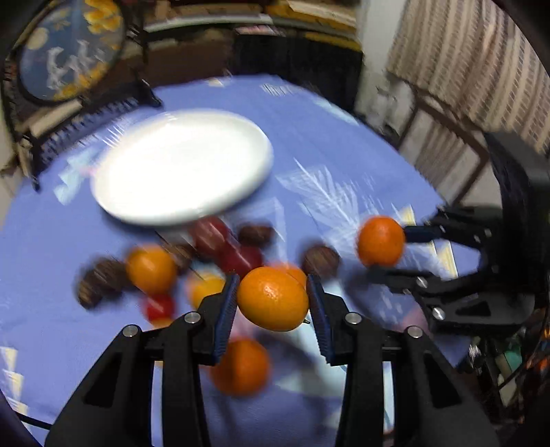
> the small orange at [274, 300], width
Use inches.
About 1.4 inches
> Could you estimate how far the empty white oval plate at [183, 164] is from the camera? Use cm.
About 27.3 centimetres
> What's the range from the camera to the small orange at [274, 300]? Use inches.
About 3.6 inches
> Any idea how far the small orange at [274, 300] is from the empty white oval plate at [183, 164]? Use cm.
About 25.2 centimetres
